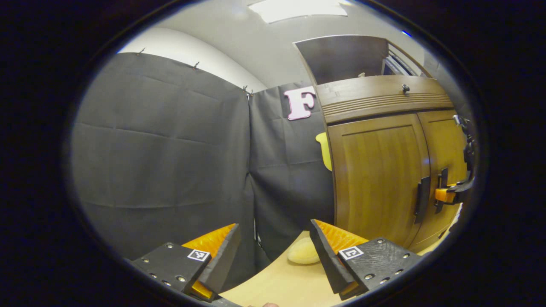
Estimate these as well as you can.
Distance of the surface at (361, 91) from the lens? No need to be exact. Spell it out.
Twenty-seven centimetres
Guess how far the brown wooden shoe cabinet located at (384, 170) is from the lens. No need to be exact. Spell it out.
Twenty-three centimetres
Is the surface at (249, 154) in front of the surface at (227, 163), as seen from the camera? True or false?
False
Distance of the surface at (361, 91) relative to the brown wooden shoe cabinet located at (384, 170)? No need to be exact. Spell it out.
Twenty-four centimetres
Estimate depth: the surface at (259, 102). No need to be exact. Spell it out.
One hundred ten centimetres
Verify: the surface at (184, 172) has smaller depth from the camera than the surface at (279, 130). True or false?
True
